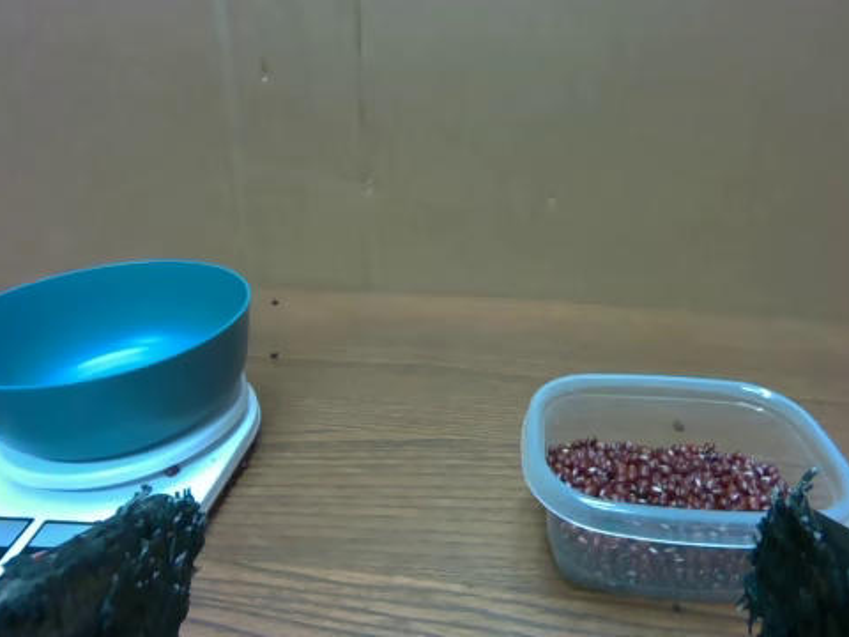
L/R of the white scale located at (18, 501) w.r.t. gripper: Left.
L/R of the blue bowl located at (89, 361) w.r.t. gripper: Left.
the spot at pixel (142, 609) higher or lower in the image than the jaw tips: Lower.
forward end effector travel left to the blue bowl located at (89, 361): 27.6 cm.
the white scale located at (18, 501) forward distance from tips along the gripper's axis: 16.9 cm.
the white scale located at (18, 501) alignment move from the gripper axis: Left: 25.7 cm and down: 15.2 cm.
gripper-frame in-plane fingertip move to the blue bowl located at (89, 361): Left: 27.8 cm and down: 12.4 cm.
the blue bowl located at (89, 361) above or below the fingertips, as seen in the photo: Above.
